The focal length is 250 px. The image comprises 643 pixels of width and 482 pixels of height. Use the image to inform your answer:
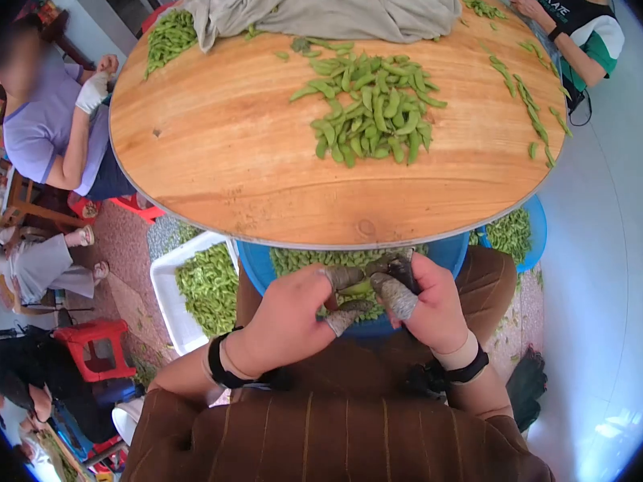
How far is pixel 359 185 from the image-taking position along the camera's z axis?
0.277 m

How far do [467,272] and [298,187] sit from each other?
36.7 centimetres

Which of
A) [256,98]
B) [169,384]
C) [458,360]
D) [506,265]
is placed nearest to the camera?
[458,360]

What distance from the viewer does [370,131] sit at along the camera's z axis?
262 millimetres

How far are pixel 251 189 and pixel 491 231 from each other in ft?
3.153

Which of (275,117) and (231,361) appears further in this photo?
(275,117)

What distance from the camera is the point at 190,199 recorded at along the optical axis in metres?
0.294

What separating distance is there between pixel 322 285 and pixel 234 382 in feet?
0.497

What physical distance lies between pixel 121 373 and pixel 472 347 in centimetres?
183.3

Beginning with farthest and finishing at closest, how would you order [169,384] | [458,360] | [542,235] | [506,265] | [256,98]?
[542,235]
[506,265]
[256,98]
[169,384]
[458,360]

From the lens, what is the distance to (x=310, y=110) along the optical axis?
29.6 centimetres

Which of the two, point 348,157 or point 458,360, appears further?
point 348,157

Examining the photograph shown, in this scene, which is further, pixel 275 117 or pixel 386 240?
pixel 275 117

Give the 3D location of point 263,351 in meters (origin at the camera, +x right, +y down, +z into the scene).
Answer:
(-0.053, 0.101, 0.206)

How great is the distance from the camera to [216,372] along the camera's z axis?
0.223 meters

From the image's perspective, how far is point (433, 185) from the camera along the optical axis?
0.886ft

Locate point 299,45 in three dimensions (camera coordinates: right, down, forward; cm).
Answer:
(-3.8, -32.0, 31.3)

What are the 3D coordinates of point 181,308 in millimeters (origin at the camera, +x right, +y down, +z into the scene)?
(-546, 268, 832)

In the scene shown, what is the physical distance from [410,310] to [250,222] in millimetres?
198

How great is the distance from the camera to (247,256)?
0.430m

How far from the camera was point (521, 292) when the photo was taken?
941 mm

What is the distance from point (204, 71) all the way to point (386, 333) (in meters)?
0.523

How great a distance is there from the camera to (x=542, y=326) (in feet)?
2.957
